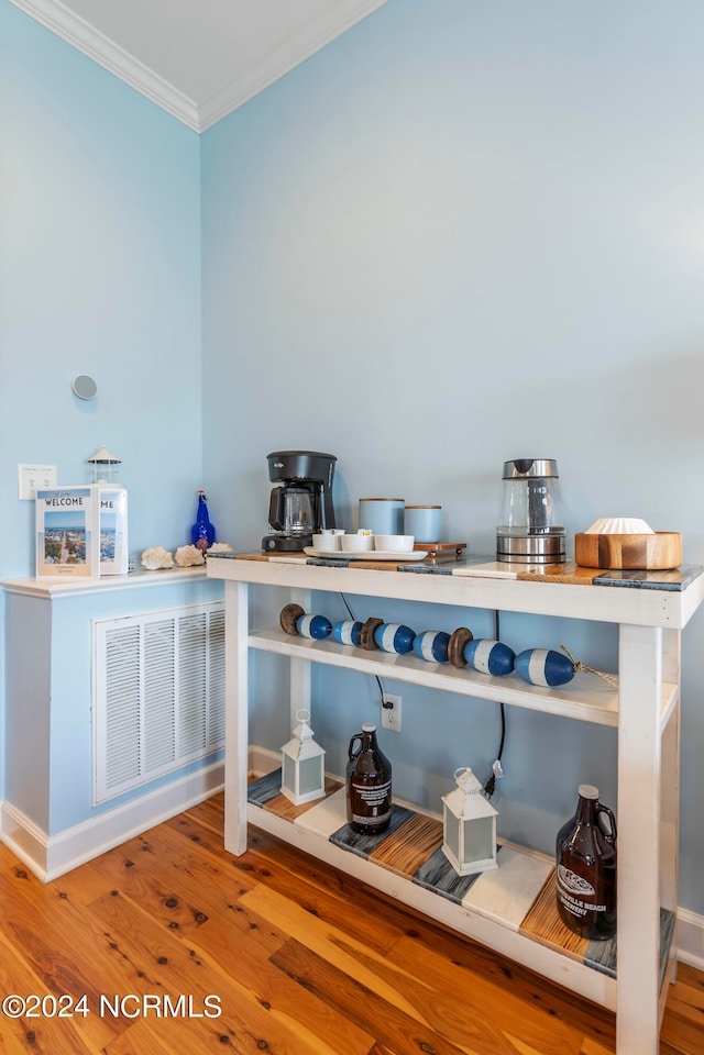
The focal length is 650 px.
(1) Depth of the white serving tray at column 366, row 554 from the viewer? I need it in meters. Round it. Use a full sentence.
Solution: Measured from the camera, the white serving tray at column 366, row 554 is 1.6m away.
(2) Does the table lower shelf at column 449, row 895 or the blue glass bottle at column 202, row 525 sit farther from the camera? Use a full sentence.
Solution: When the table lower shelf at column 449, row 895 and the blue glass bottle at column 202, row 525 are compared by camera distance, the farther is the blue glass bottle.
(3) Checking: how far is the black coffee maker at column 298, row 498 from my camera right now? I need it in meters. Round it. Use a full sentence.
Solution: The photo places the black coffee maker at column 298, row 498 at a depth of 1.9m.
